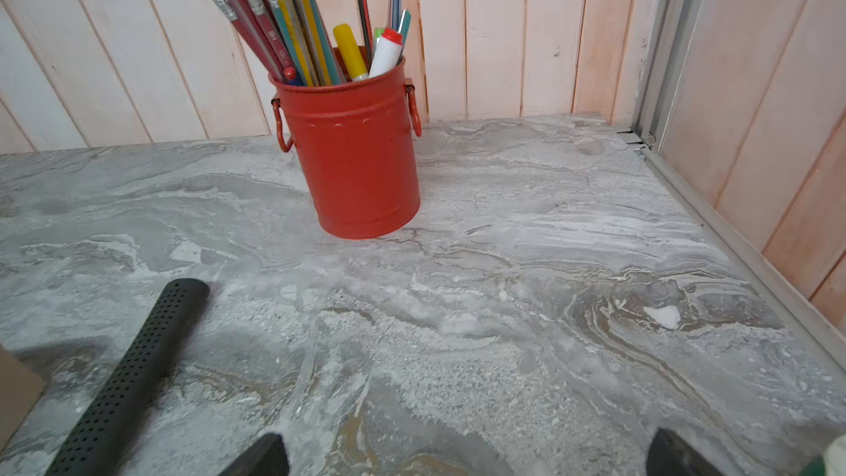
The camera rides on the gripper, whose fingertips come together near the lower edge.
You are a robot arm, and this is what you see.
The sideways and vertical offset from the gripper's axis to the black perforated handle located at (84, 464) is 18.0cm left and 7.7cm down.
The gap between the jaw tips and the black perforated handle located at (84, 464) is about 20.2cm.
